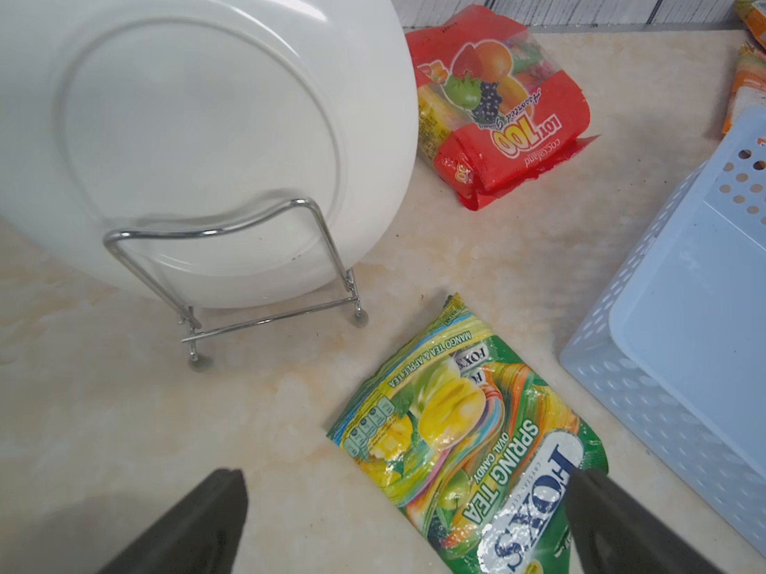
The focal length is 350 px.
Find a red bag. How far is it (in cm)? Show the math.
Position in the image: (503, 110)
Edges: (446, 23), (532, 178)
Span in the image = sqrt((532 - 446)**2 + (178 - 23)**2) = 177 px
Physical span ~ 14.5 cm
Depth = focal length * physical span / span in the image = 350 * 14.5 / 177 = 28.7 cm
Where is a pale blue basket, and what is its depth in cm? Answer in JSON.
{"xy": [726, 346], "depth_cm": 28.9}
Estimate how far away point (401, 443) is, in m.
0.225
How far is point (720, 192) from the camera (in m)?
0.329
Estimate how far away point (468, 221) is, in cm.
30.2
